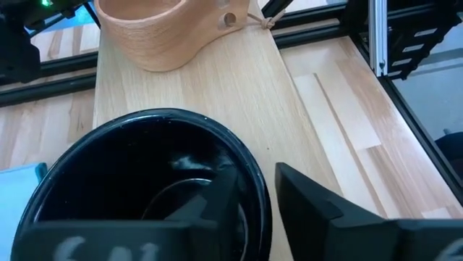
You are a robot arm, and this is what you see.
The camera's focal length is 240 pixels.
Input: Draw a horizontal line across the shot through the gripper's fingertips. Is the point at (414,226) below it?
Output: yes
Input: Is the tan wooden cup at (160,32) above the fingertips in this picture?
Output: yes
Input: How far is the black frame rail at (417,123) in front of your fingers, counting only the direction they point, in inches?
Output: about 9.1 inches
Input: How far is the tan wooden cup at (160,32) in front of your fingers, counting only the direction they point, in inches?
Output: about 4.6 inches
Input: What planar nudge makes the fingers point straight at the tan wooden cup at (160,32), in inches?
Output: 2.9 inches left, then 2.6 inches up
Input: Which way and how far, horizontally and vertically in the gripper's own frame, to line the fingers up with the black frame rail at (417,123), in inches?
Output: 10.2 inches right, then 1.9 inches down
